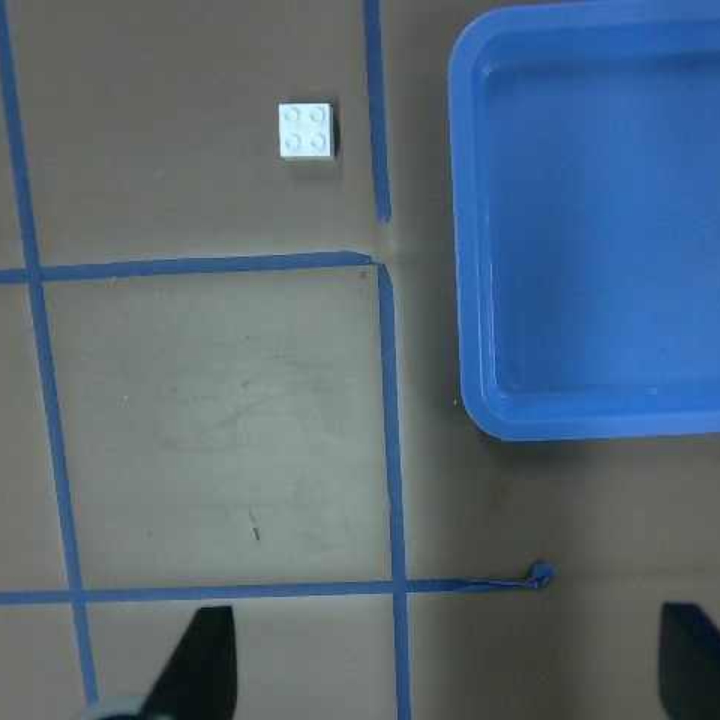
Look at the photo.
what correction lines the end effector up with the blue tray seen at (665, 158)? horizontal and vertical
159 millimetres to the right, 156 millimetres up

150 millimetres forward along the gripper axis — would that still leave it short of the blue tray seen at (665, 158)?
yep

